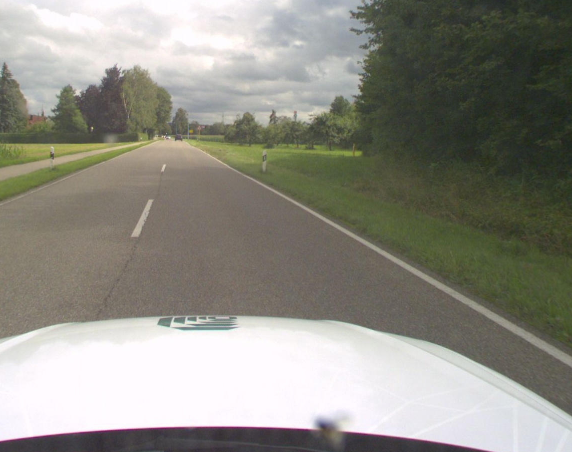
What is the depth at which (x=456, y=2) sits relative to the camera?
37.7ft

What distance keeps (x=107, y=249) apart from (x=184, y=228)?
5.31ft

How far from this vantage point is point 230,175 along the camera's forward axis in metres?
17.4

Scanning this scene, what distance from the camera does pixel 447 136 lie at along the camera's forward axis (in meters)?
15.8

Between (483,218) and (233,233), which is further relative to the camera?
(483,218)

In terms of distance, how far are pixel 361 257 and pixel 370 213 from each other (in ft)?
10.4

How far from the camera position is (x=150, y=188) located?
13015mm

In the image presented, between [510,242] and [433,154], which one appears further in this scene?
[433,154]

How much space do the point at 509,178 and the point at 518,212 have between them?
295 centimetres

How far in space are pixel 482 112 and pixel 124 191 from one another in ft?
33.9

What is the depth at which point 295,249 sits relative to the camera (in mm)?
6645

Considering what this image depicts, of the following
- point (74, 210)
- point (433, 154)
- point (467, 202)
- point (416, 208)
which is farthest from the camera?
point (433, 154)

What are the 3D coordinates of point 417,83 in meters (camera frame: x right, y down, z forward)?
(3.63, -4.06, 14.39)

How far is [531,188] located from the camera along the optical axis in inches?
442

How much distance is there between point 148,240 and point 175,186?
6.94 metres

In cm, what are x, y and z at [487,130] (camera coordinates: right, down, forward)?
(498, -250, 1345)

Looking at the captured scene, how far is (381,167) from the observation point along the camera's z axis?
21794 millimetres

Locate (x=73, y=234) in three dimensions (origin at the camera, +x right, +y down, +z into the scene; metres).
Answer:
(-3.27, 0.17, 7.14)

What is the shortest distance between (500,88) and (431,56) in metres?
2.00

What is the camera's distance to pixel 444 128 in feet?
50.6

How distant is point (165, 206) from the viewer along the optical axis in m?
10.0

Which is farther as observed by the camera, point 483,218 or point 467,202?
point 467,202

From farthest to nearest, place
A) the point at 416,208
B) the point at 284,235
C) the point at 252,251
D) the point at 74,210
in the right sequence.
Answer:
the point at 416,208 → the point at 74,210 → the point at 284,235 → the point at 252,251
